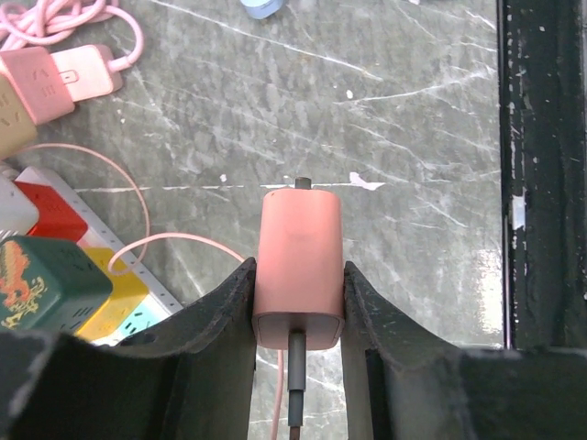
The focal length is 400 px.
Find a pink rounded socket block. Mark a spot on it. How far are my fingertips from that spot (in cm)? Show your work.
Where the fingertips would meet: at (303, 269), depth: about 14.9 cm
Pink rounded socket block: at (297, 295), depth: about 11.1 cm
Ahead = object depth - fingertip depth = 11.1 - 14.9 = -3.8 cm
Right of the fingertips: about 0.0 cm
Down from the fingertips: about 0.3 cm
Distance = sqrt(ahead^2 + right^2 + down^2) = sqrt((-3.8)^2 + 0.0^2 + 0.3^2) = 3.8 cm
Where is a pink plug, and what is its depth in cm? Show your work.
Location: (93, 82)
Edges: (62, 81), (112, 60)
Size in the image = sqrt((112 - 62)^2 + (81 - 60)^2) = 54 px
True size: about 5.1 cm
Distance from the camera = focal length * true size / size in the image = 400 * 5.1 / 54 = 37.8 cm
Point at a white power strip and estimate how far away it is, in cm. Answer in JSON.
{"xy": [160, 304], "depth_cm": 35.2}
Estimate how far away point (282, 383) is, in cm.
36.6
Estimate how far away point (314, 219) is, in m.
0.123
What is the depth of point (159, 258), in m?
0.384
